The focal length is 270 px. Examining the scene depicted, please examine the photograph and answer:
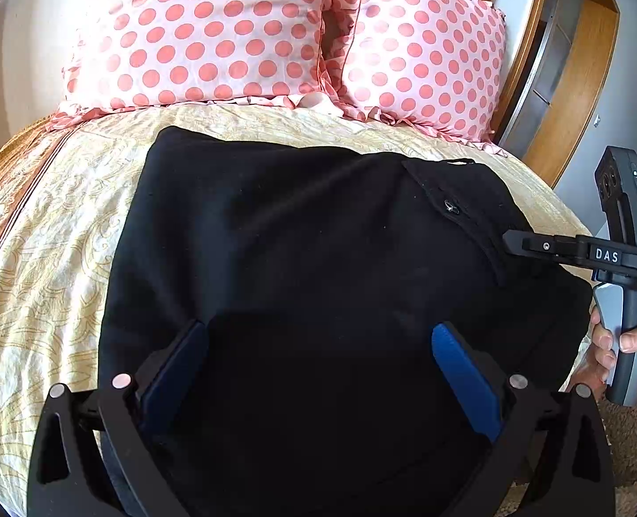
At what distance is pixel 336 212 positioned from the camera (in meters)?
0.156

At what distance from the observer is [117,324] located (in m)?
0.095

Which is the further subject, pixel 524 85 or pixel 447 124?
pixel 524 85

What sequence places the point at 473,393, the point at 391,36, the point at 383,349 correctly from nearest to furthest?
the point at 473,393 < the point at 383,349 < the point at 391,36

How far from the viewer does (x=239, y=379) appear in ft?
0.325

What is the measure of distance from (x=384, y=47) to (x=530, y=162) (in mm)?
1575

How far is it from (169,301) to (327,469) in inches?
3.84

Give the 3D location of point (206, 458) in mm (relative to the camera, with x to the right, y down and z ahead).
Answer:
(-41, 73, 73)

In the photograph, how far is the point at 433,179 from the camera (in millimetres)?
193

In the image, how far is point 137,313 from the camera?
10.1 cm

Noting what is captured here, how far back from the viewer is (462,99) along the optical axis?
0.408 meters

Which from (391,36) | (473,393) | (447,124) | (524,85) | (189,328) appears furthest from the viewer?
(524,85)

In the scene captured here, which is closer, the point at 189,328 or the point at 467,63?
the point at 189,328

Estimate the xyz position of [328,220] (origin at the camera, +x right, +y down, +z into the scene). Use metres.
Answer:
(0.005, -0.021, 0.152)

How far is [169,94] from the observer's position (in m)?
0.299

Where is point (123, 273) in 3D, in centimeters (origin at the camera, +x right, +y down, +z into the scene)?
(-9.8, 0.8, 11.0)

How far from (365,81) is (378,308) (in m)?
0.424

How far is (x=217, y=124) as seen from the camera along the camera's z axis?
28.3cm

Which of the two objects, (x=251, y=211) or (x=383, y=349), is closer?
(x=383, y=349)

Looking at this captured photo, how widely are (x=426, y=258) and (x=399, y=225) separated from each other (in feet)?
0.090

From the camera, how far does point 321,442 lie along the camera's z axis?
8.7cm

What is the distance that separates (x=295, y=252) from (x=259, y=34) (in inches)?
14.41

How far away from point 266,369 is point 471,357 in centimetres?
7.9
